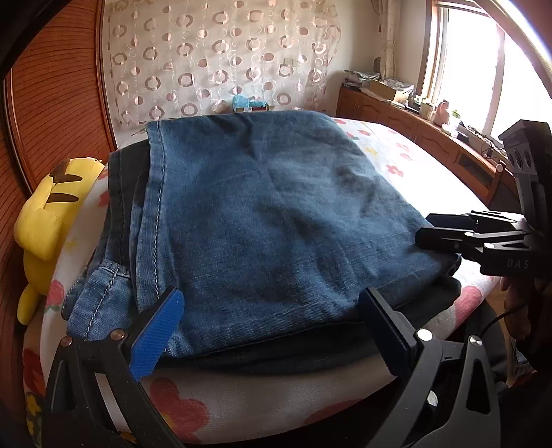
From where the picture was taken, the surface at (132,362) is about 0.053 m away.
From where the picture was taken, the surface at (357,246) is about 0.132 m away.
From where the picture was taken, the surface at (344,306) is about 0.104 m away.
